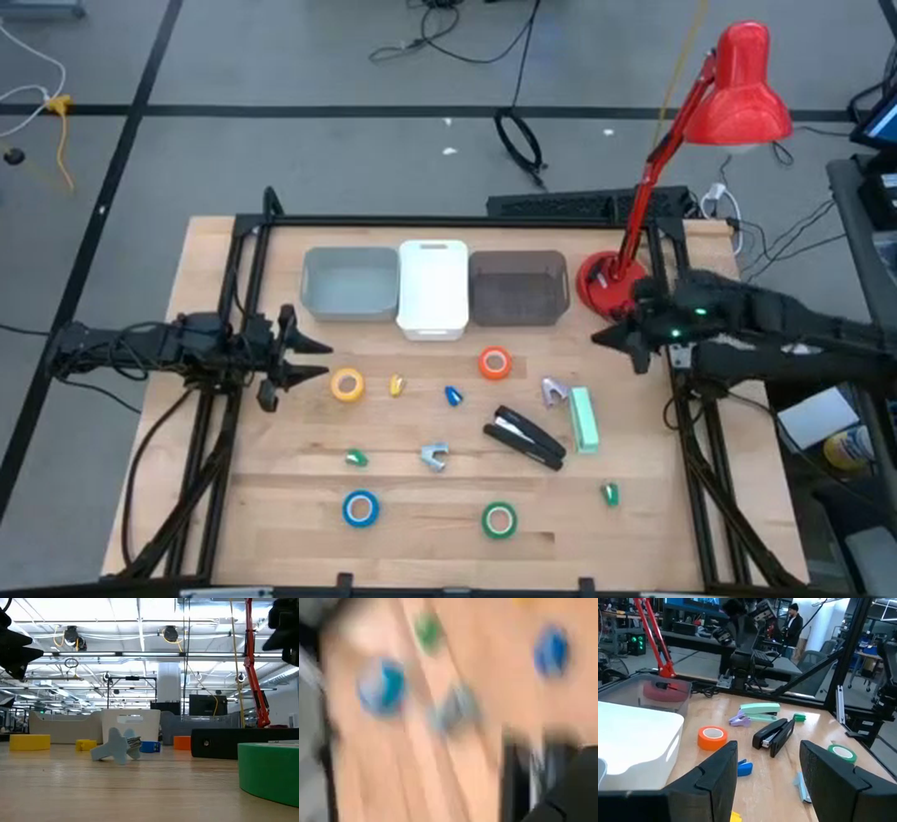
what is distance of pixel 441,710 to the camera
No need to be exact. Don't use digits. Four hundred sixty millimetres
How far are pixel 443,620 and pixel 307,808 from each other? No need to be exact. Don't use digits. Three hundred one millimetres
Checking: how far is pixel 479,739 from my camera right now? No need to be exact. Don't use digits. Four hundred thirty-six millimetres
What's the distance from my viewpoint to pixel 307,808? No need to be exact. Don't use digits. Six hundred thirty millimetres
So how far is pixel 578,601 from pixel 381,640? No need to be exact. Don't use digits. Three hundred forty-two millimetres
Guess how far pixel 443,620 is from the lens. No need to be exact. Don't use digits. Five hundred sixty-one millimetres
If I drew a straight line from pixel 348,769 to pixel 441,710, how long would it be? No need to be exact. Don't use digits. One hundred ninety-nine millimetres
